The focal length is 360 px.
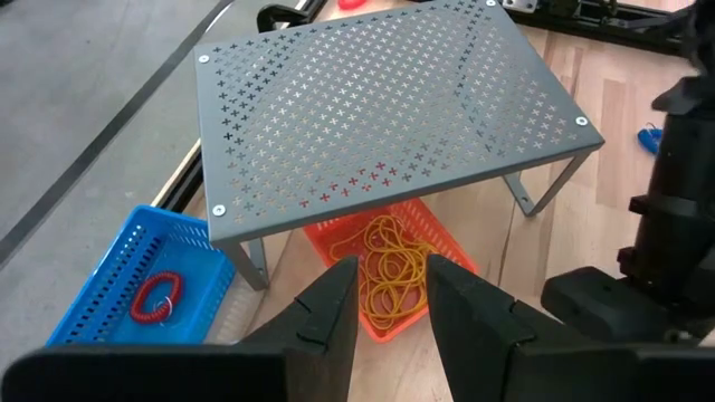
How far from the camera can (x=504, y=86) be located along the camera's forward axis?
313mm

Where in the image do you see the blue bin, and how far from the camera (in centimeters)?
[135,290], 36.4 centimeters

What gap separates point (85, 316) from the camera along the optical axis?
321mm

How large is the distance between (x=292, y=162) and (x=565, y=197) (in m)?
0.316

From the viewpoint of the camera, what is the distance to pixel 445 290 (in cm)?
8.8

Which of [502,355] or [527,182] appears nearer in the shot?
[502,355]

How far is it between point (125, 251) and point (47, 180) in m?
1.532

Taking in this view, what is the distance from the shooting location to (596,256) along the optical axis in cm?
37.7

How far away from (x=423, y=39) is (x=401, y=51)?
0.028 m

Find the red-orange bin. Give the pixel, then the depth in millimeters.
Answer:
[387, 275], 365 millimeters

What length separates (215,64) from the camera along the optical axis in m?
0.334

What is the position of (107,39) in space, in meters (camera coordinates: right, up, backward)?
(-1.321, 0.860, -1.872)

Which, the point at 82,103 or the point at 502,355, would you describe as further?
the point at 82,103

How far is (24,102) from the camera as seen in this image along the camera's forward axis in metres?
1.675

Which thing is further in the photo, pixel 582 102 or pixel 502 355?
pixel 582 102

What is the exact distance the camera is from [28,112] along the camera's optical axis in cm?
164.4

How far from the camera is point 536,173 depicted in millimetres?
427

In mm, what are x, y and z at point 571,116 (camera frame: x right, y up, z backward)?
(174, 72, -296)

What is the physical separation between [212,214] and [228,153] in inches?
2.13

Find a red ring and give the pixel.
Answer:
[156,298]
